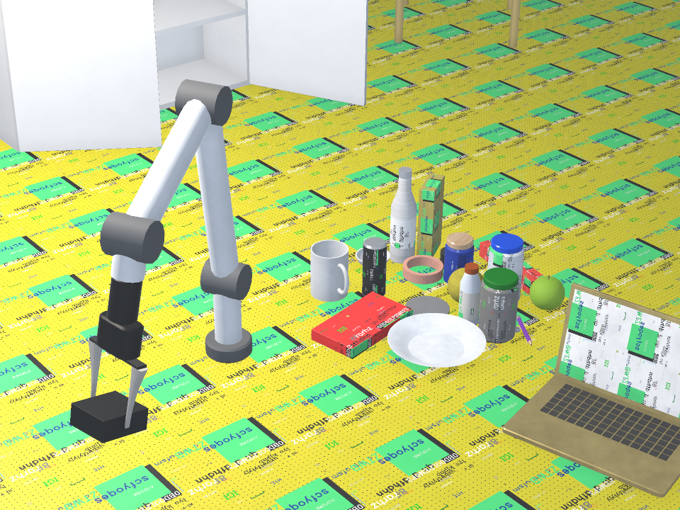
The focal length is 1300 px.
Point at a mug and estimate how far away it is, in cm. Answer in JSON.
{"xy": [329, 270], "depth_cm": 286.8}
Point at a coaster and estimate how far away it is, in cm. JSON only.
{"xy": [428, 305], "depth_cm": 289.0}
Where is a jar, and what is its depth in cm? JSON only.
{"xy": [499, 304], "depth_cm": 271.4}
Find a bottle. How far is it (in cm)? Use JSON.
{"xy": [403, 219], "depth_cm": 300.1}
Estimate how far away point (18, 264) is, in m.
3.036
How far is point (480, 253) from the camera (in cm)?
308.8
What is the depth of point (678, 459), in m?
2.415
